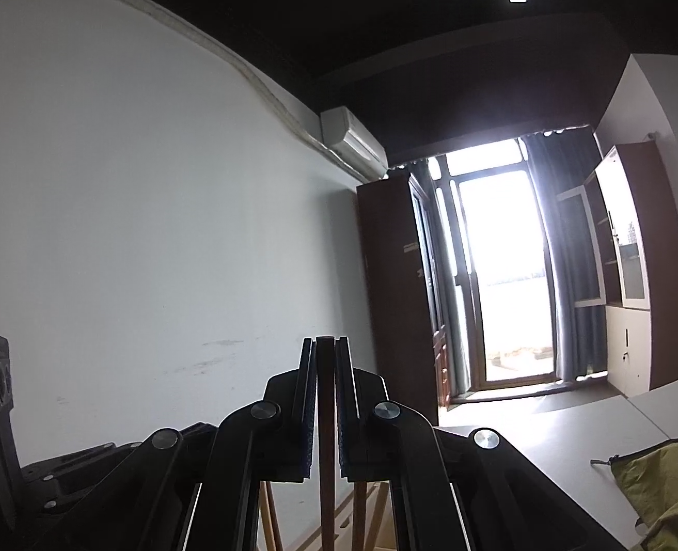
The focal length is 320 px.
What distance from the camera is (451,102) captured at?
2447mm

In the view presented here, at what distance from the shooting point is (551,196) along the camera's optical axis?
2.469 metres

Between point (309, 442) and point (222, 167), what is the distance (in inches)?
51.56

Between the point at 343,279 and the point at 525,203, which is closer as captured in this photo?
the point at 343,279

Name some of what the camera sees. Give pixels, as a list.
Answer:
- dark brown wooden handle [327,479]

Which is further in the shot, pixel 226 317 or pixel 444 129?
pixel 444 129

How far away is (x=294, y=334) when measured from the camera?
1466mm

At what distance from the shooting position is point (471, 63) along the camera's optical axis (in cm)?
207.6

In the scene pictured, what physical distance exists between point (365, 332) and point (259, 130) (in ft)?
4.841

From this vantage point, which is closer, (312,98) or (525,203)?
(312,98)

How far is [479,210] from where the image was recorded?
303.9 centimetres

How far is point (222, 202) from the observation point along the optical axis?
1.173 meters

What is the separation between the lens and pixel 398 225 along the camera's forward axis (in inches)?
88.09

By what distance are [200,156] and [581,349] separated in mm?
3258

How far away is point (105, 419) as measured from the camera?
0.605m

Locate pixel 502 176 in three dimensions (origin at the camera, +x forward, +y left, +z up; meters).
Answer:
(2.881, -1.700, 1.028)

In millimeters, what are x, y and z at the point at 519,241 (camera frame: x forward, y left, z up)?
(2812, -1815, 336)

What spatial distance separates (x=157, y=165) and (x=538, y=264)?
316.9cm
